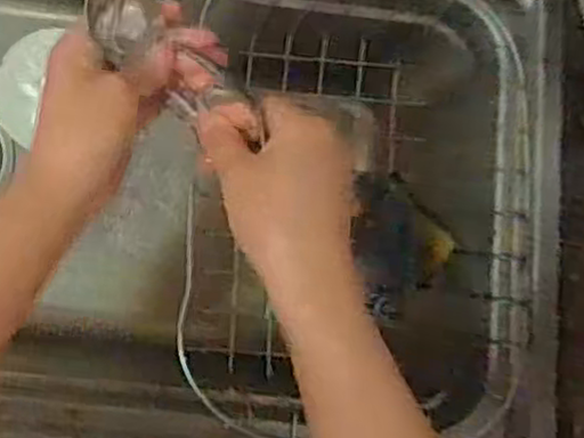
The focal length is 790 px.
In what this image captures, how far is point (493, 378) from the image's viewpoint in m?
0.600

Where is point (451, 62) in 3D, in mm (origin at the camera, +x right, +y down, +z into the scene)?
(118, -125, 649)

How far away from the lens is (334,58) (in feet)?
2.251

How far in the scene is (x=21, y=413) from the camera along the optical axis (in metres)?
0.503

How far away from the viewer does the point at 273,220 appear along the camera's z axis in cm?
37.8

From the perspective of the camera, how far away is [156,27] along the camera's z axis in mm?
430

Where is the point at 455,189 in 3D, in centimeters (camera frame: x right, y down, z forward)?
(12.0, -2.5, 65.3)

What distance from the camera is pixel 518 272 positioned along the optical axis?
602 mm

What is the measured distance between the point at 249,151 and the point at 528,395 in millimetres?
300

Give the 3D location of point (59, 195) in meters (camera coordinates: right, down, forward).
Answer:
(-0.114, -0.011, 0.370)

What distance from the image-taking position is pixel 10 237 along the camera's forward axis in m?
0.359

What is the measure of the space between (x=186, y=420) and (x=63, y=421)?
0.269 feet

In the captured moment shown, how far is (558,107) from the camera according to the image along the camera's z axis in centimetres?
61.2

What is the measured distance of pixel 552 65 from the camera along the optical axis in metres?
0.615
